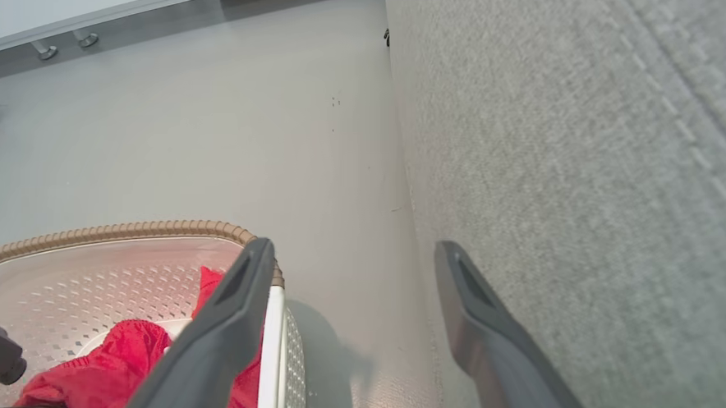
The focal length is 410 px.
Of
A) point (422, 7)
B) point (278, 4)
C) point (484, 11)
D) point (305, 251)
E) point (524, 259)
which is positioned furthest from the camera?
point (278, 4)

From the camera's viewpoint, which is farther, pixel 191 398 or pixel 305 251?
pixel 305 251

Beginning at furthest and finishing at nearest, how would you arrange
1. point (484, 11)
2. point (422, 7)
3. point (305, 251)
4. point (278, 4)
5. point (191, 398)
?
1. point (278, 4)
2. point (305, 251)
3. point (422, 7)
4. point (484, 11)
5. point (191, 398)

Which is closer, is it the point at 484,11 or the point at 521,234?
the point at 521,234

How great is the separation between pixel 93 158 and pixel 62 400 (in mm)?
384

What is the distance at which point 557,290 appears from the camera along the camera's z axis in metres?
0.095

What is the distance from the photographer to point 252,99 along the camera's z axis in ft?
1.912

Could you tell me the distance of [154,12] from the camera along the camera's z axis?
2.484 ft

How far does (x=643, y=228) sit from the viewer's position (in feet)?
0.262

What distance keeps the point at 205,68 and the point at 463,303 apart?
663 millimetres

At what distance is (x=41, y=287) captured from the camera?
326 millimetres

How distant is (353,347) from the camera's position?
374 millimetres

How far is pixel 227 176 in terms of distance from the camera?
1.672 feet

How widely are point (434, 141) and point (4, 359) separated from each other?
0.270 m

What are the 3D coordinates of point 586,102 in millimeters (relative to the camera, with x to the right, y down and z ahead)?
(51, -23, 95)

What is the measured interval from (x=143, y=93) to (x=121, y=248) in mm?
418

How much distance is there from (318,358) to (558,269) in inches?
12.57

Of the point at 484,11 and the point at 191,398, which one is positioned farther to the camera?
the point at 484,11

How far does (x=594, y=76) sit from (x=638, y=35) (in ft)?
0.037

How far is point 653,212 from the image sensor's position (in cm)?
7.9

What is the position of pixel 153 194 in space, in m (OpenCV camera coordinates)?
(-0.275, -0.013, 0.512)

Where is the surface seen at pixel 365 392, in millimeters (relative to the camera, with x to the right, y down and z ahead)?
(3, 169, 352)

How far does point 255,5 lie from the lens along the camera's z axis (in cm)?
71.2
